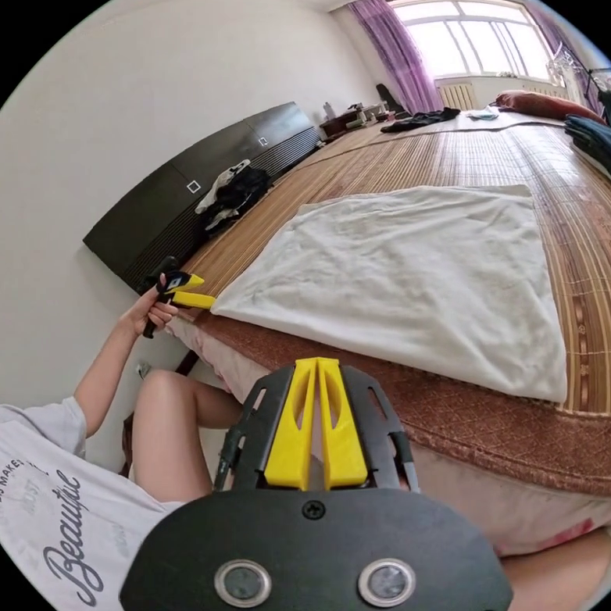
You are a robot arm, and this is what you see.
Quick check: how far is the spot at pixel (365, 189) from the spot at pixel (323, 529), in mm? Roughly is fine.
Approx. 773 millimetres.
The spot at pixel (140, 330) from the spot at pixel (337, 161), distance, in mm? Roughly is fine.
Approx. 1207 millimetres.
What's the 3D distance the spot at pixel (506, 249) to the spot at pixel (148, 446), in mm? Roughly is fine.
Approx. 790 millimetres.
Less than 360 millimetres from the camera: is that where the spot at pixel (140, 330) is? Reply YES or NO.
NO.
